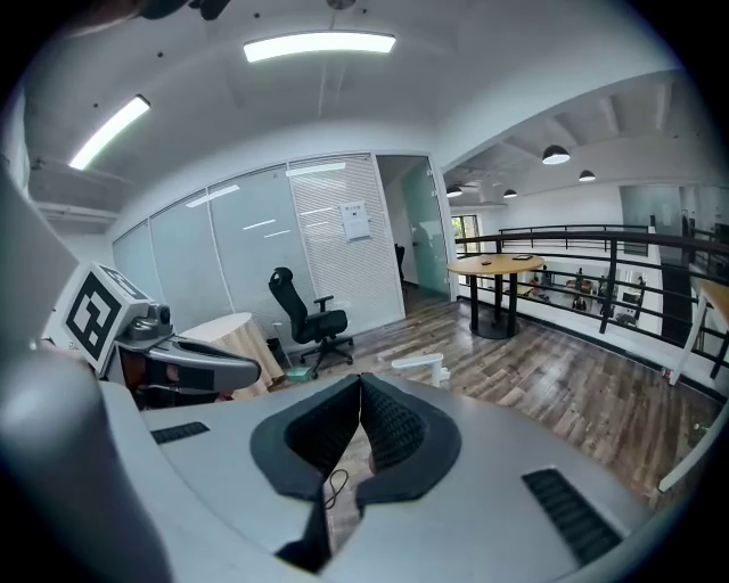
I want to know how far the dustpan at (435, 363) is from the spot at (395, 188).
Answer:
11.8 feet
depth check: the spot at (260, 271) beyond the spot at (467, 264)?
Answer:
yes
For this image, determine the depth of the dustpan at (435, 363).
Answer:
1.3 feet
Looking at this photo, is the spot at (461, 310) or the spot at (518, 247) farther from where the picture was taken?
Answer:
the spot at (518, 247)
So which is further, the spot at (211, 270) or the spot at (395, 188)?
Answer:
the spot at (395, 188)
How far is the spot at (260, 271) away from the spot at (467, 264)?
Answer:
7.5 feet
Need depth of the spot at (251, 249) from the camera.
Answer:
5.9 feet
